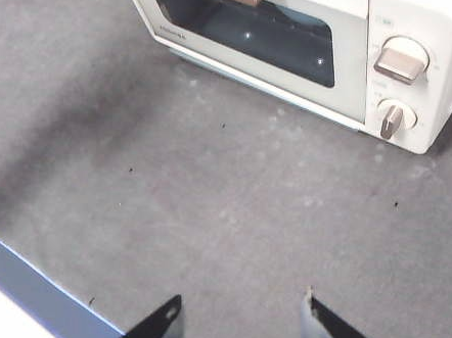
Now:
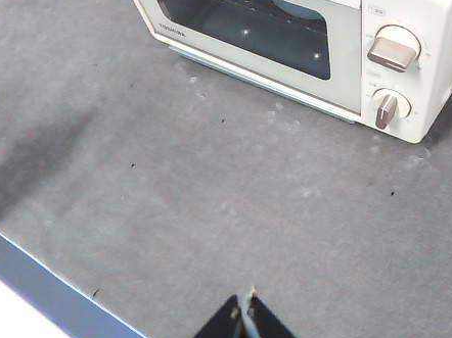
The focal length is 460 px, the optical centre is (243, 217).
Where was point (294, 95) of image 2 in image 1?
[296, 101]
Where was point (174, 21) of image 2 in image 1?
[174, 24]
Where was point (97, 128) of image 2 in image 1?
[95, 131]
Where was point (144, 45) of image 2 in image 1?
[144, 46]
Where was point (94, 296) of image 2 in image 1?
[90, 304]
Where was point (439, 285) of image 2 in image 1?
[442, 300]
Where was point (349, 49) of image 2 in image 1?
[354, 58]
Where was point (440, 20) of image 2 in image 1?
[450, 32]
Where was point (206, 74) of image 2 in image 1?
[206, 77]
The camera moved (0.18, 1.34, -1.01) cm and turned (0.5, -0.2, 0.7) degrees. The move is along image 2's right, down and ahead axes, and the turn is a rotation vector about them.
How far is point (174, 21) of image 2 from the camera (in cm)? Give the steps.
In image 1: (174, 24)
Lens distortion: small
Without the rotation = (174, 24) rotated by (-0.5, 0.2, -0.7) degrees = (174, 30)
Parallax in y = 30 - 21 = 9 px, too small to triangulate
Estimated depth ≈ 54.3 cm
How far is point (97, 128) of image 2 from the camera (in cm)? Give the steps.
In image 1: (95, 131)
Lens distortion: small
Without the rotation = (95, 131) rotated by (-0.5, 0.2, -0.7) degrees = (96, 137)
Parallax in y = 137 - 128 = 9 px, too small to triangulate
Estimated depth ≈ 59.6 cm
